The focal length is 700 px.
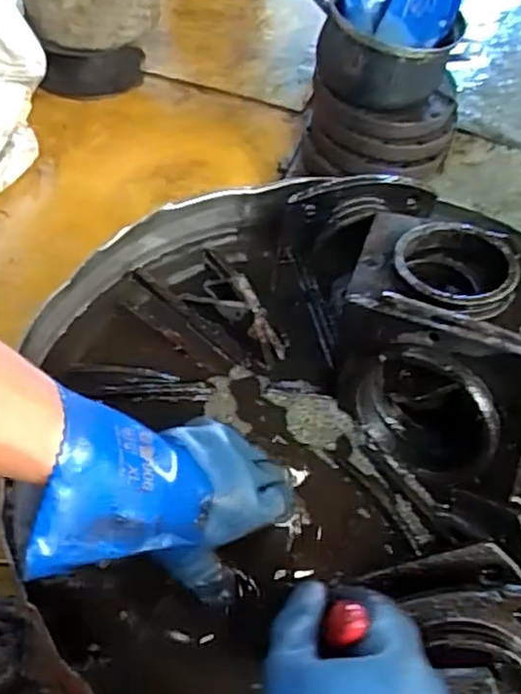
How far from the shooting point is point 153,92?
1.608 m

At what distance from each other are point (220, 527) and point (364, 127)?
97.6 centimetres

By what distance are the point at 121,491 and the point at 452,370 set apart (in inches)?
10.10

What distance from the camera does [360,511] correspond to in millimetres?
567

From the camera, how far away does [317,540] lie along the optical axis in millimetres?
547

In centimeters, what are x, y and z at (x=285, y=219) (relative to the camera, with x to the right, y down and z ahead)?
(2.6, -13.7, 77.9)

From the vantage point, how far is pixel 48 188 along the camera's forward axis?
1.396m

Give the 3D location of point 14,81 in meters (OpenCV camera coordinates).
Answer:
(-0.477, -0.510, 1.373)

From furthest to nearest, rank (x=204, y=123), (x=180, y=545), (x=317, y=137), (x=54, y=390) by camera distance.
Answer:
1. (x=204, y=123)
2. (x=317, y=137)
3. (x=180, y=545)
4. (x=54, y=390)

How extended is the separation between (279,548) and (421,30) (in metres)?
1.026

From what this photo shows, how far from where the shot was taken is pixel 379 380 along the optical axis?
0.617 meters

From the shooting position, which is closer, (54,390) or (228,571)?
(54,390)

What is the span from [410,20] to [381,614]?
1.143m

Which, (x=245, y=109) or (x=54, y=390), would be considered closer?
(x=54, y=390)

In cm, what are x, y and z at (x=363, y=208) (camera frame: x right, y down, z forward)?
(9.9, -13.2, 70.2)

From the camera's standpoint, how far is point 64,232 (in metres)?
1.350

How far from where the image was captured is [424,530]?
1.835 feet

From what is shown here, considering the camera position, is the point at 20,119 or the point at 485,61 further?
the point at 485,61

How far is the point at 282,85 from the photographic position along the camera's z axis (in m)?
1.598

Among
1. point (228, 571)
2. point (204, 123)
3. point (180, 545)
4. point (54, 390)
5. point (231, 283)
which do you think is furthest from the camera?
point (204, 123)

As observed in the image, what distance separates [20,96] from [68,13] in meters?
0.183

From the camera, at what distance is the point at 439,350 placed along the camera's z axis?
525 mm

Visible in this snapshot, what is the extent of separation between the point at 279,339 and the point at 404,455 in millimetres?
159
